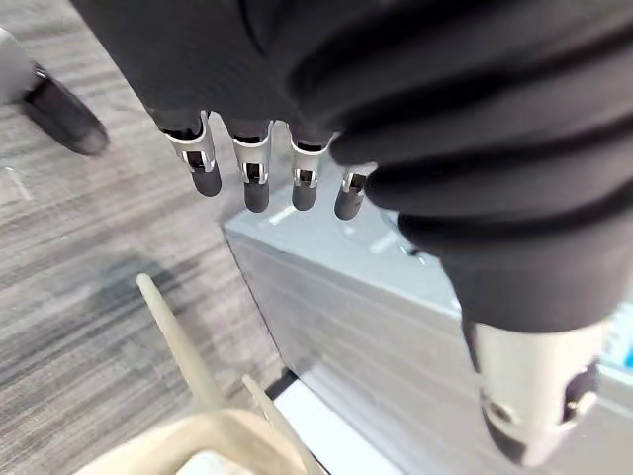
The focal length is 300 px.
Input: I'm trying to tell which is farther from the camera, the spot at <215, 272> or the spot at <259, 206>.
Output: That would be the spot at <215, 272>.
Input: I'm trying to tell which is farther from the camera, the spot at <517, 115> or the spot at <263, 154>.
Output: That would be the spot at <263, 154>.
Input: I'm trying to tell which is farther from the camera, the spot at <253, 353> or the spot at <15, 152>.
Output: That would be the spot at <253, 353>.
Input: Give me the depth of the spot at <15, 456>.
Output: The depth is 54.5 cm.
